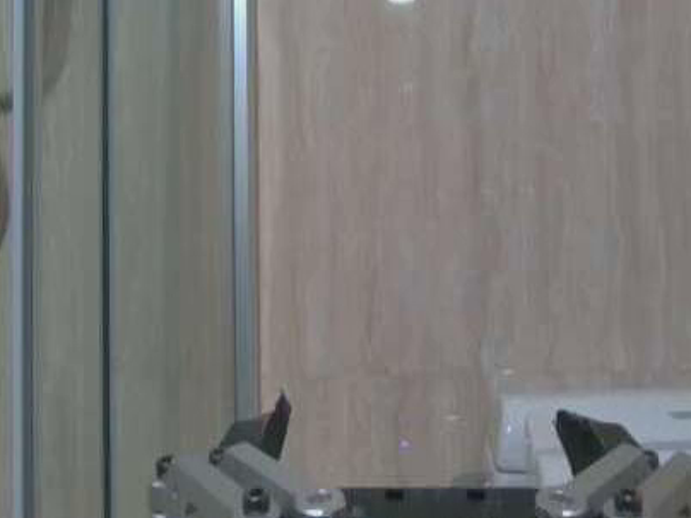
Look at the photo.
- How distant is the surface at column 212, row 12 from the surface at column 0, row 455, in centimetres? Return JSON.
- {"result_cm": 64}
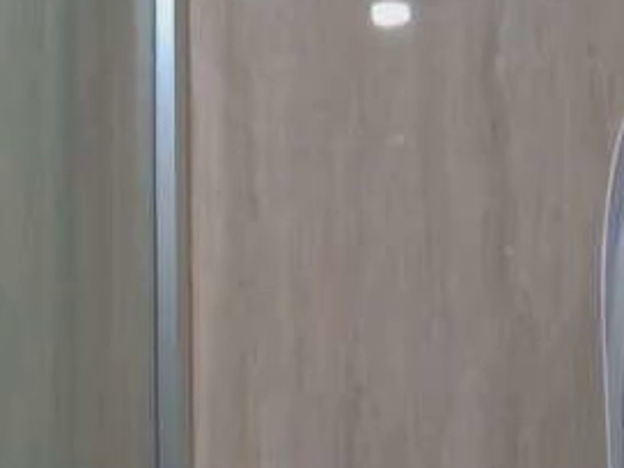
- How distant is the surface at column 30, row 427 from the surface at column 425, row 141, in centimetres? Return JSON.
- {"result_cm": 48}
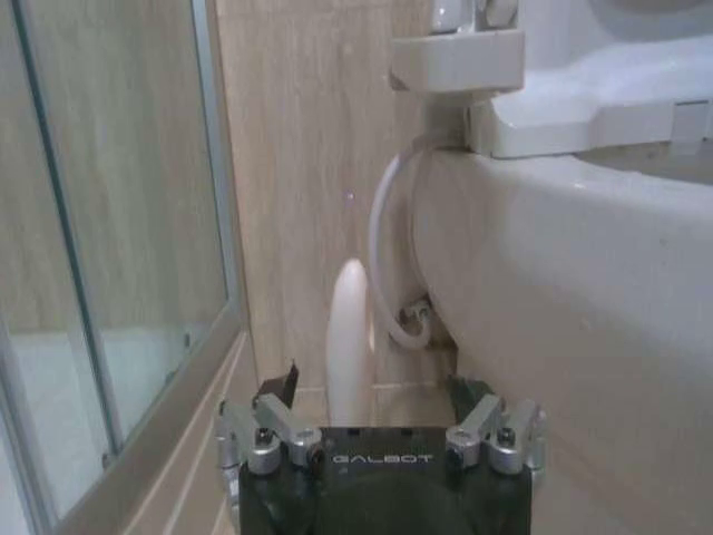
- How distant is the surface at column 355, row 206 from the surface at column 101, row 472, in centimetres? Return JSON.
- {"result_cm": 47}
